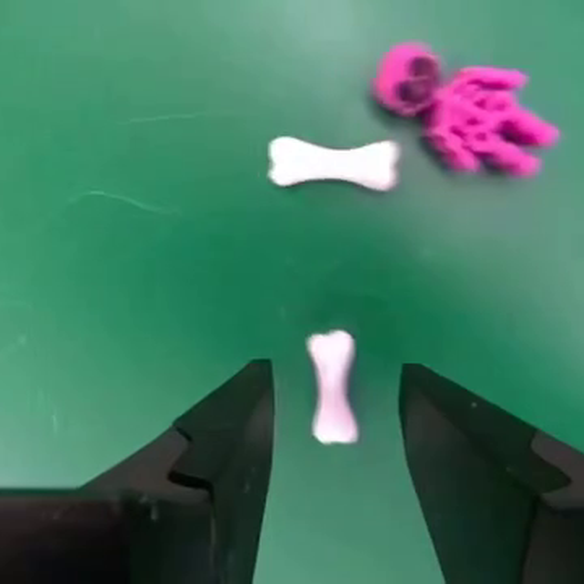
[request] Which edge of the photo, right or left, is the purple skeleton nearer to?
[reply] right
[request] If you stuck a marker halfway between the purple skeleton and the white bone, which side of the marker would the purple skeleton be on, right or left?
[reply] right
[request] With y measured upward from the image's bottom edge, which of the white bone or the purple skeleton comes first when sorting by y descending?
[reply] the purple skeleton
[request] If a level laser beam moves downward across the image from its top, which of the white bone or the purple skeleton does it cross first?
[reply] the purple skeleton
